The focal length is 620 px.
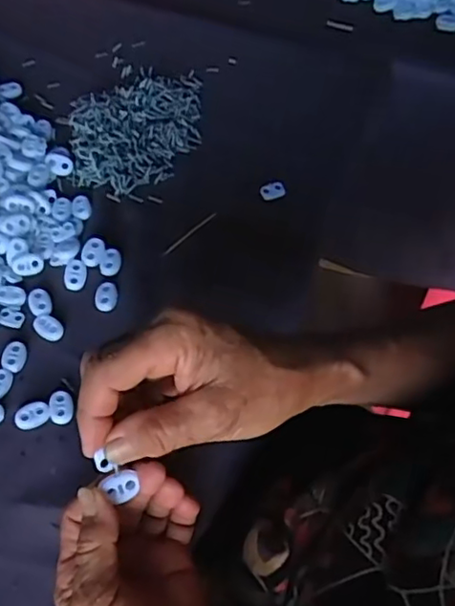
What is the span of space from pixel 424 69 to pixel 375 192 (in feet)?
0.37

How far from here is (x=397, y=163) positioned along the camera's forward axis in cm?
61.4

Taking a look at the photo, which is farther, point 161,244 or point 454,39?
point 454,39

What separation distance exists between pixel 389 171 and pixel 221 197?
0.20 metres

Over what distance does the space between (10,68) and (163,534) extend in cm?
46.1

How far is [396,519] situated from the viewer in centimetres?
28.6

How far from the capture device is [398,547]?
0.883 feet

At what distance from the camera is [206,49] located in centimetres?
59.7

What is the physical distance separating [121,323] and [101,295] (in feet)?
0.09

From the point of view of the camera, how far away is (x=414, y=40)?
64.9 centimetres

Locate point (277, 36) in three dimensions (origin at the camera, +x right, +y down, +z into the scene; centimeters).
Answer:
(4.1, -23.8, 61.6)

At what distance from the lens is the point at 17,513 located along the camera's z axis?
341mm

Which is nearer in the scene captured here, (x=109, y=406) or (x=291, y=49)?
(x=109, y=406)

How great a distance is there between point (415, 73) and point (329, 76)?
0.287 ft

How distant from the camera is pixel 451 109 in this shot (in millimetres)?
595

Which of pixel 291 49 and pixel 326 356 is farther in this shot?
pixel 291 49

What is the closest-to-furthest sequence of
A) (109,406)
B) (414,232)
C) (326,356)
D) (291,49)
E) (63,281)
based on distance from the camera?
(109,406), (326,356), (63,281), (291,49), (414,232)

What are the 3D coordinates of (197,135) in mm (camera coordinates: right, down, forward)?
(-28, -135, 539)

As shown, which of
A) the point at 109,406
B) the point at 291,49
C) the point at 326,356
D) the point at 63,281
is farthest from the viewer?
the point at 291,49

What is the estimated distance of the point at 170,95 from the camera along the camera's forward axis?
0.56m

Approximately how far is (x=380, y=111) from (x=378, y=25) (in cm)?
12.0

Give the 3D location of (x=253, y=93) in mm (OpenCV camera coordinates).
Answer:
(19, -175, 569)

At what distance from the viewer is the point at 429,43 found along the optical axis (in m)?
0.65
